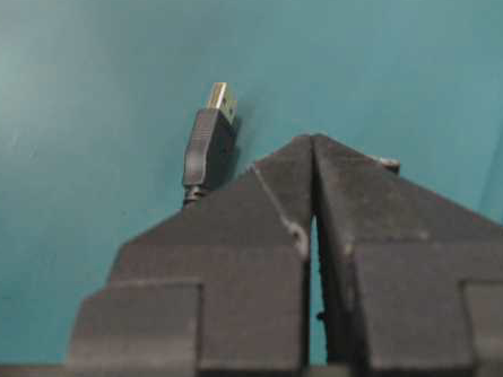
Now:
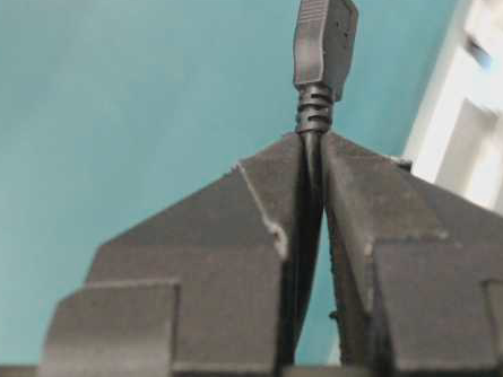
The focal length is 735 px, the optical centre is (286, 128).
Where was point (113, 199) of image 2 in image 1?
out of view
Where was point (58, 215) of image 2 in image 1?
out of view
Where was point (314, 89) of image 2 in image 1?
moved
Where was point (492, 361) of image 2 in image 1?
on the gripper
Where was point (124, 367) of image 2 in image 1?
on the gripper
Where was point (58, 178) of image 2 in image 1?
out of view
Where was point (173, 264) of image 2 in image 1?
on the gripper
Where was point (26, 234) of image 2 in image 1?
out of view
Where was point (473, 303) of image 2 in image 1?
on the gripper
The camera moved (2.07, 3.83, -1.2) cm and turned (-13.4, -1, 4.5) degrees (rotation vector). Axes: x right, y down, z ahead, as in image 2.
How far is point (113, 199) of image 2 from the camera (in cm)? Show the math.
In image 1: out of view, so can't triangulate
Estimated depth ≈ 21.3 cm
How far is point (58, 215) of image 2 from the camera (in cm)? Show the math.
In image 1: out of view, so can't triangulate
Estimated depth ≈ 20.9 cm
